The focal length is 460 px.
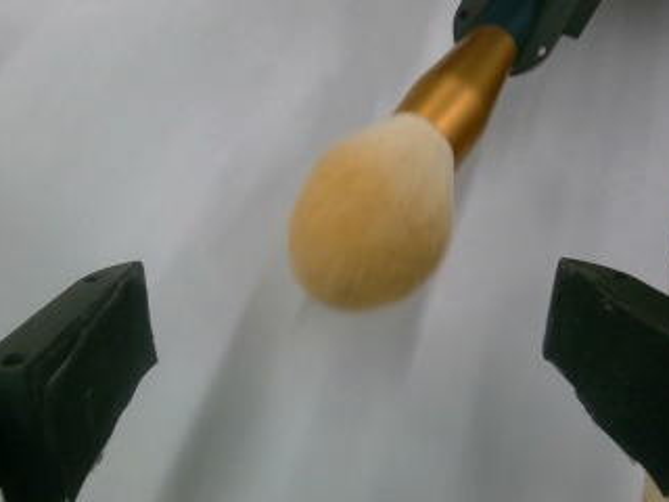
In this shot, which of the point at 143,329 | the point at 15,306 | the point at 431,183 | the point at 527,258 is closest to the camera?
the point at 143,329

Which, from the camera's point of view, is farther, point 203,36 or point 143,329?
point 203,36

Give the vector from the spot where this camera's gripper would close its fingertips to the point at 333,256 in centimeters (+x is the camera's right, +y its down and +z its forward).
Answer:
(-0.2, -0.6, 0.9)

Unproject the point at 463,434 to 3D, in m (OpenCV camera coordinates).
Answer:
(0.045, 0.064, 0.161)

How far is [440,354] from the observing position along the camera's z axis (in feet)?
0.560

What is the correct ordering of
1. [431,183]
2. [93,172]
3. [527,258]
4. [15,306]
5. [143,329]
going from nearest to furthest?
[143,329] → [431,183] → [15,306] → [93,172] → [527,258]

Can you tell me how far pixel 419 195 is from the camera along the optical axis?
0.121 meters

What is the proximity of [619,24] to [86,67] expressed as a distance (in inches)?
11.04

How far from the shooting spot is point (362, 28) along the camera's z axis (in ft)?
0.744

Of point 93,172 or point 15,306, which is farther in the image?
point 93,172

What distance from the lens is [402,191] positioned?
0.120 meters

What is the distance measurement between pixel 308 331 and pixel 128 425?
2.64 inches

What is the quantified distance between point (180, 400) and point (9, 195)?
4.00 inches

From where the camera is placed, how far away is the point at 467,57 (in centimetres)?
13.9

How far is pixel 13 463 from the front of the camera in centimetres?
5.8

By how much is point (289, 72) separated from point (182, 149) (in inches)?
2.50

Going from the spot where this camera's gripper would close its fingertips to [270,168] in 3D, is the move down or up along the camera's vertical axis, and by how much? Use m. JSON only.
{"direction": "up", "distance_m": 0.042}

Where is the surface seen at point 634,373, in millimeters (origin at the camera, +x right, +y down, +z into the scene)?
(48, 20, 75)

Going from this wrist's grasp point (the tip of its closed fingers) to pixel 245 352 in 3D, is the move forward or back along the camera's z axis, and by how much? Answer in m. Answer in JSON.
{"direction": "forward", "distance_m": 0.044}

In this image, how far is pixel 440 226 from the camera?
125 millimetres

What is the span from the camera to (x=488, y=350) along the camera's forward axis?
0.175 metres

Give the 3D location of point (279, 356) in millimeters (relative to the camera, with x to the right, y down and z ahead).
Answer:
(-20, 37, 159)

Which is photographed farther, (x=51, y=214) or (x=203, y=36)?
(x=203, y=36)

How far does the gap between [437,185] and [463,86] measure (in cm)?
3.3

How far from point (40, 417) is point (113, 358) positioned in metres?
0.019

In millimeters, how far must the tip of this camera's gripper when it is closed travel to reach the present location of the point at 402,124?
48

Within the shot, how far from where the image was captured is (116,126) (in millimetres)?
181
